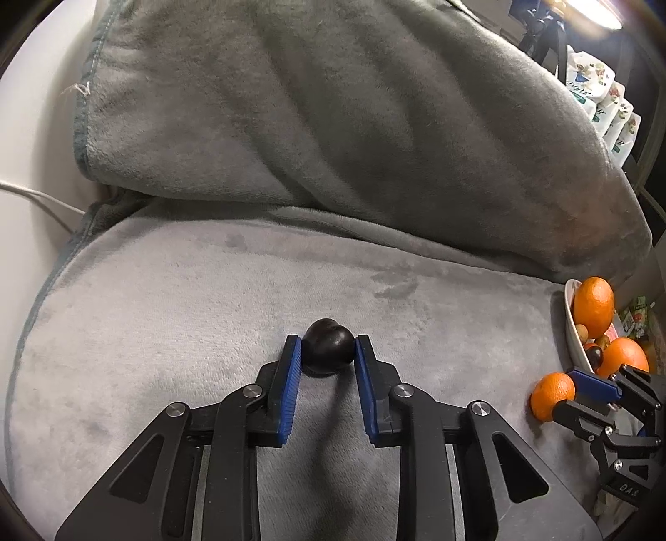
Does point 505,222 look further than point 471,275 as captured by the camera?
No

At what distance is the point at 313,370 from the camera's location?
0.120 meters

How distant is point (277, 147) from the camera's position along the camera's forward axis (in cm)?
15.1

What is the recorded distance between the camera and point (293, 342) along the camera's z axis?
0.372 ft

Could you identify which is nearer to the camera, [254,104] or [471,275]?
[254,104]

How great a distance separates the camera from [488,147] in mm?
132

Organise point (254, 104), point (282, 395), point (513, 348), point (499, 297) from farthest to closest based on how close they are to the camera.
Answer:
1. point (499, 297)
2. point (513, 348)
3. point (254, 104)
4. point (282, 395)

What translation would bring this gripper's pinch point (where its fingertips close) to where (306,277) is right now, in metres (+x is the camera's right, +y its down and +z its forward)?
(-0.013, -0.034, 0.030)

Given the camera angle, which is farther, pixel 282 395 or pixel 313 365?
pixel 313 365

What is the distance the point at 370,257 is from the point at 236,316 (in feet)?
0.337

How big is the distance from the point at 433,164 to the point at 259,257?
0.434 feet

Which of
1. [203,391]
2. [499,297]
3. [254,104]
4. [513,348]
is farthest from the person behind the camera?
[499,297]

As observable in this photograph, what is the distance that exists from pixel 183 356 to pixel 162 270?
61mm

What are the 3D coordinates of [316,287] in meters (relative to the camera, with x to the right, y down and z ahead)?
(-0.007, 0.006, 0.157)

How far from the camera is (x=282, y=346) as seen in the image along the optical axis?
128 mm

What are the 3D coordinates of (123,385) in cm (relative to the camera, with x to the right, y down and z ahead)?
(-10.3, 5.5, 8.9)

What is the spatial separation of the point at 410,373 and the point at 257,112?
7.19 inches

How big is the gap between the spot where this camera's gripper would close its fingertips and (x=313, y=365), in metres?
0.017

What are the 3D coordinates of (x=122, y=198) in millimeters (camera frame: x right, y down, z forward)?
(-158, -60, 142)

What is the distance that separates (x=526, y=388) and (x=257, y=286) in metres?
0.209

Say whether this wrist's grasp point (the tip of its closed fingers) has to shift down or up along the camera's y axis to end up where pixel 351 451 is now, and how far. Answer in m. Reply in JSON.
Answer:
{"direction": "down", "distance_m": 0.048}

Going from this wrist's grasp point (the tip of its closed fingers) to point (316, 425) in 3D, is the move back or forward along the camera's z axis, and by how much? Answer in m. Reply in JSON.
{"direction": "back", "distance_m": 0.024}

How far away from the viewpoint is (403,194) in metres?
0.178

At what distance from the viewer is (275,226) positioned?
0.184 metres

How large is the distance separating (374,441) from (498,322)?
0.166 m

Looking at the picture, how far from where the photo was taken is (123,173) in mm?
112

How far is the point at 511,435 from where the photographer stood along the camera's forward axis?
50mm
